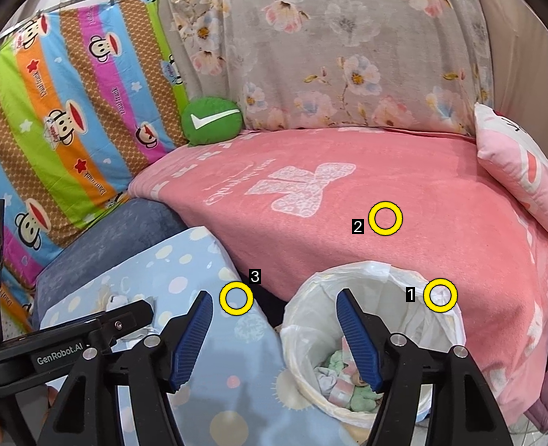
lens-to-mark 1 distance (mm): 257
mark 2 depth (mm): 403
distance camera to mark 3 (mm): 377
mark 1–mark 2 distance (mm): 185
